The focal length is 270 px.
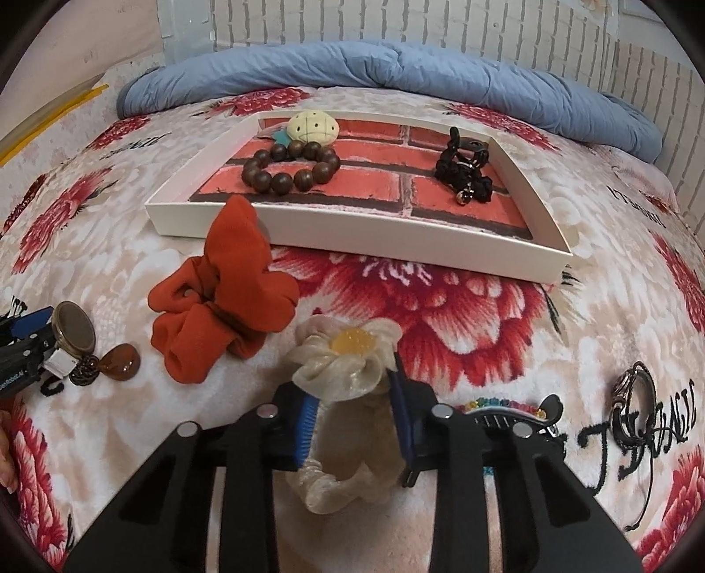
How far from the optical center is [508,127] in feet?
1.469

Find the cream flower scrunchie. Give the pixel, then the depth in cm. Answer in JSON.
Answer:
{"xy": [339, 361], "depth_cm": 9.6}

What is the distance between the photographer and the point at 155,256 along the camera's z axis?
17.6 cm

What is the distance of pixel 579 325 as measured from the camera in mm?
154

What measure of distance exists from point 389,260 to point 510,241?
83mm

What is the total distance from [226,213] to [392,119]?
29.0 cm

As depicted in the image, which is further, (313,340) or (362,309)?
(362,309)

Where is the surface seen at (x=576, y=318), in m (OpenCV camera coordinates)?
(0.174, 0.022, 0.158)

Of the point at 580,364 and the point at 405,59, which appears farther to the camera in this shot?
the point at 405,59

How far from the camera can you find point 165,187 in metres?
0.182

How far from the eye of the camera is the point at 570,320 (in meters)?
0.157

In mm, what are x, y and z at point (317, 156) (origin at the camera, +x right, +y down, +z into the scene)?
(-37, -133, 248)

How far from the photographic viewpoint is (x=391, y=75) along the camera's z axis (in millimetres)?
530

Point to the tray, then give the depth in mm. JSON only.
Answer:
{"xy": [352, 233], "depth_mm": 163}

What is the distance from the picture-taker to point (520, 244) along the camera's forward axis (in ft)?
0.480

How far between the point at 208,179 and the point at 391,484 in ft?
0.991

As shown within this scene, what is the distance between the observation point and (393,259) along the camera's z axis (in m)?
0.184

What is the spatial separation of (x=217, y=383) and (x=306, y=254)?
0.102m

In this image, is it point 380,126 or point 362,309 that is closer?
point 362,309
